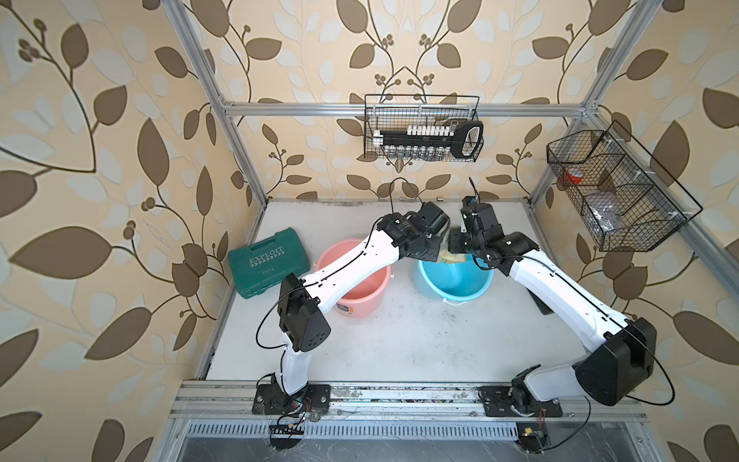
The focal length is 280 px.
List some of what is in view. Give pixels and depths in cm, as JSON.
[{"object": "green tool case", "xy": [256, 267], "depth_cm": 96.2}, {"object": "clear plastic bag", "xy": [608, 215], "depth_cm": 73.8}, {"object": "black socket holder rail", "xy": [432, 142], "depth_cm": 87.1}]
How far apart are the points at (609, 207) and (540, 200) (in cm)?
48.5
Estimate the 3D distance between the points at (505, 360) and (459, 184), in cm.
68.5
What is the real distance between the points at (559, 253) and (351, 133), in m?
0.916
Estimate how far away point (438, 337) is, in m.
0.860
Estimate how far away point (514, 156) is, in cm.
109.5
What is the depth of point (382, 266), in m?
0.549
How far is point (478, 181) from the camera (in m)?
1.187
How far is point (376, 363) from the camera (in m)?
0.826
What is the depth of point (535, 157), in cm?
109.0
